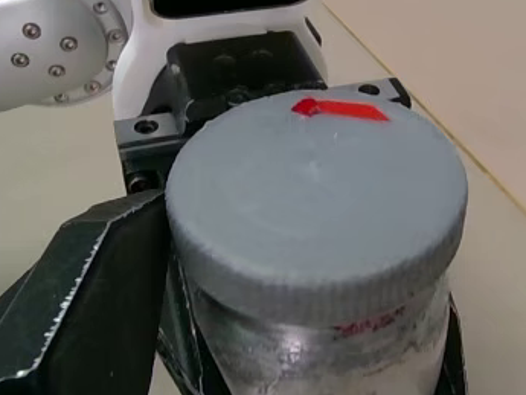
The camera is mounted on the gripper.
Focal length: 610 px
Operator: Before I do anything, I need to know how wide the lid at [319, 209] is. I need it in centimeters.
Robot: 4.5
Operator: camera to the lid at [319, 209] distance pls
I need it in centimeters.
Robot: 8.8
